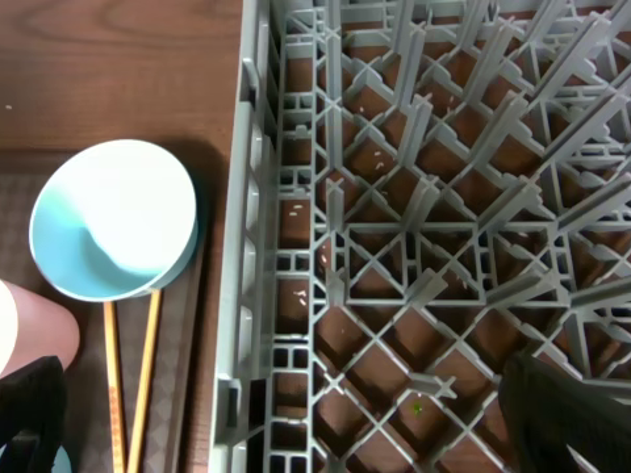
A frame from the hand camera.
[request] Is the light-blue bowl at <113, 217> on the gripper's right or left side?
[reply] left
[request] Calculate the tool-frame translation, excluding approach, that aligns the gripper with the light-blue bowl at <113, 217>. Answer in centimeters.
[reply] 13.7 cm to the left, 5.7 cm down
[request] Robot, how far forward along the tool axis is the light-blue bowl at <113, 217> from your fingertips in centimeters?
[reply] 24.1 cm
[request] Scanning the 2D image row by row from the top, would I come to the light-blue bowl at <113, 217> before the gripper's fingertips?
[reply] yes
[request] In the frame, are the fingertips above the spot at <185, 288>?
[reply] no
